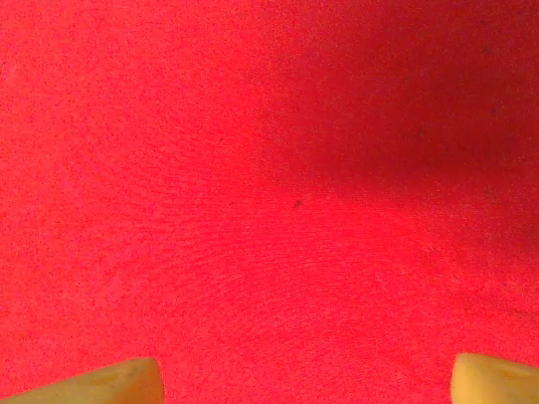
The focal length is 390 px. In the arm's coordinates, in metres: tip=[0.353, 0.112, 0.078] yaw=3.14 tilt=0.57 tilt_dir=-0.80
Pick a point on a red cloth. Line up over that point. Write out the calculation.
Red cloth: at (301, 194)
Where the gripper would land: (372, 310)
Offset right in the picture ≈ -0.028 m
Offset up in the picture ≈ 0.045 m
Picture right, in the arm's axes = (cos(yaw), sin(yaw)) = (cos(3.14), sin(3.14)) = (-1.000, 0.002)
Picture up, in the arm's axes = (-sin(yaw), cos(yaw)) = (-0.002, -1.000)
Move = offset right × picture right + offset up × picture up = -0.028 × (-1.000, 0.002) + 0.045 × (-0.002, -1.000) = (0.028, -0.045) m
New position = tip + move = (0.353, 0.112) + (0.028, -0.045) = (0.381, 0.067) m
Length of the move = √(0.028² + (-0.045)²) = 0.053 m
Lined up to begin with (within 0.02 m)? 0.053 ≥ 0.02, so no
